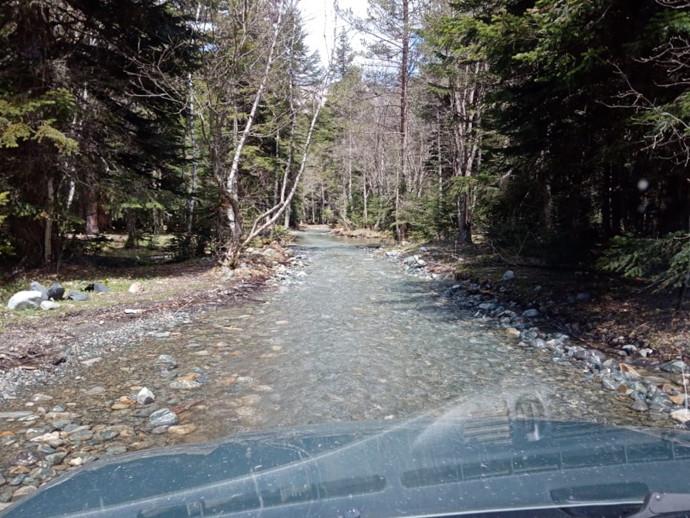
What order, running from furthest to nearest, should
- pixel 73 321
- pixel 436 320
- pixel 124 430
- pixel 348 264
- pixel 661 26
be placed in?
pixel 348 264
pixel 436 320
pixel 73 321
pixel 661 26
pixel 124 430

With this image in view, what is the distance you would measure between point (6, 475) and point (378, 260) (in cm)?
1734

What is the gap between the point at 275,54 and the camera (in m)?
13.8

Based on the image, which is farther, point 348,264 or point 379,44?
point 379,44

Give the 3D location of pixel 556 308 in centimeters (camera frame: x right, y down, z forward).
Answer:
(392, 91, 914)

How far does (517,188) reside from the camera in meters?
10.2

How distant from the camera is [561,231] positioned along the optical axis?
10.2 meters

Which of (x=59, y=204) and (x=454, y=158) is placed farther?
(x=454, y=158)

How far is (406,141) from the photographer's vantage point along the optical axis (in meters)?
24.6

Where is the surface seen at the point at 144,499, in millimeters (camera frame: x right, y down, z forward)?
(-776, 930, 1883)

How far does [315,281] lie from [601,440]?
1198cm

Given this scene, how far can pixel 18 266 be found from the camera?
11.6 meters

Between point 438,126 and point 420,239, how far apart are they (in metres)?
5.34

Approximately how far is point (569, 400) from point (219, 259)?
1091cm

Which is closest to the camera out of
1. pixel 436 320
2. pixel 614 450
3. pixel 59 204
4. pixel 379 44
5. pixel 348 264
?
pixel 614 450

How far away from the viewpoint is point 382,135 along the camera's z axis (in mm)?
29842

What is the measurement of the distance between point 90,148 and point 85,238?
2.75m

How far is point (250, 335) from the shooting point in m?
8.04

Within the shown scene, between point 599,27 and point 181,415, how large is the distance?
7.11 m

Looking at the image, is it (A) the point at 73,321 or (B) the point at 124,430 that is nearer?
(B) the point at 124,430

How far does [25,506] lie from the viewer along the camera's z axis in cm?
186

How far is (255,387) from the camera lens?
5650 millimetres

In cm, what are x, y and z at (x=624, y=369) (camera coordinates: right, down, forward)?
(346, 137, 612)
